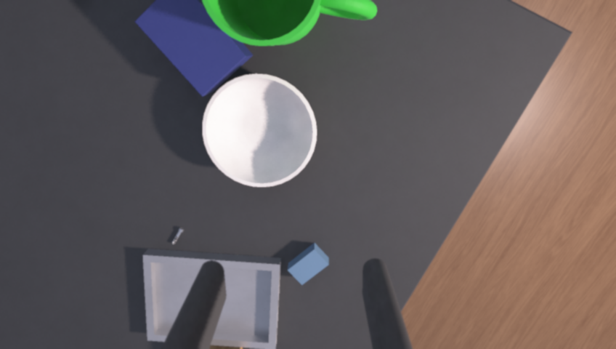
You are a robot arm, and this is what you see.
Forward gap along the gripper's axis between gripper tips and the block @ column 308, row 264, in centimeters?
~18.6 centimeters

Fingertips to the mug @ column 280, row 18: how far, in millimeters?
~228 millimeters

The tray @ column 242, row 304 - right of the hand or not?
no

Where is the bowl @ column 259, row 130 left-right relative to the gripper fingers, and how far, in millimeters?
left 37 millimeters

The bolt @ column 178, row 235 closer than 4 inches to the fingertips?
no

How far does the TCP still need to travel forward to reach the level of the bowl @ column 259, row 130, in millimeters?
~198 millimeters

